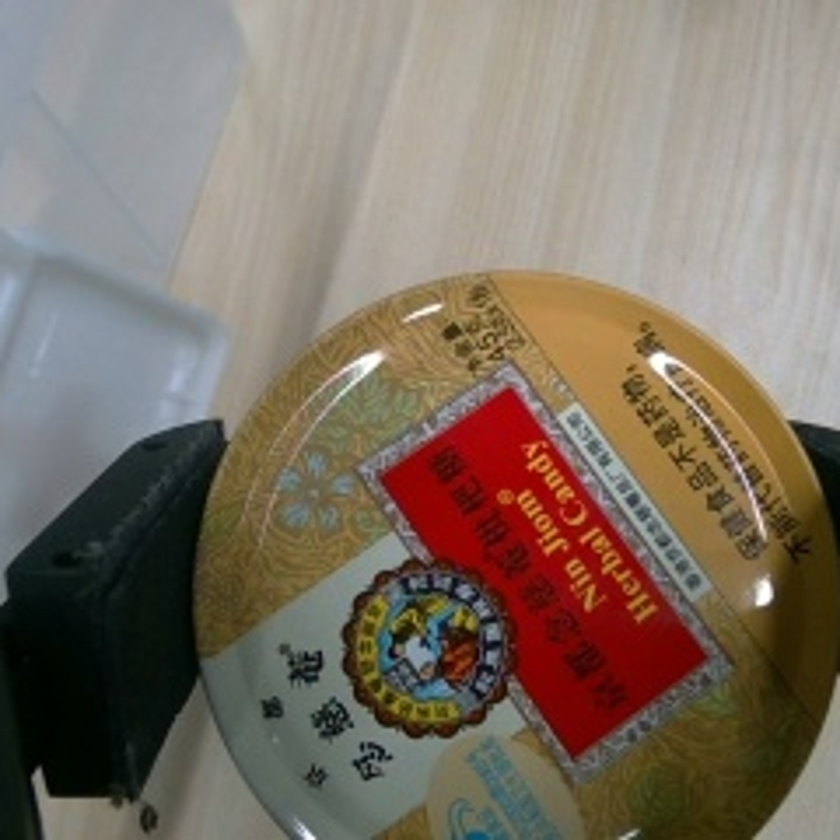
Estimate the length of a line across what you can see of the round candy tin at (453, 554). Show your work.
Actual span ≈ 6.7 cm
Opposite edges: (201, 554), (834, 554)
Span in the image = 834 − 201 = 633 px
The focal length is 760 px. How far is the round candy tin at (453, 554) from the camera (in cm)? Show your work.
Depth = focal length × actual span ÷ span in the image = 760 × 6.7 ÷ 633 = 8.0 cm
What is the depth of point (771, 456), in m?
0.080
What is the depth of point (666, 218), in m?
0.224
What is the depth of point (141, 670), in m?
0.072
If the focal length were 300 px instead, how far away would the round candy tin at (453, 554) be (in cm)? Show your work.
Depth = focal length × actual span ÷ span in the image = 300 × 6.7 ÷ 633 = 3.2 cm
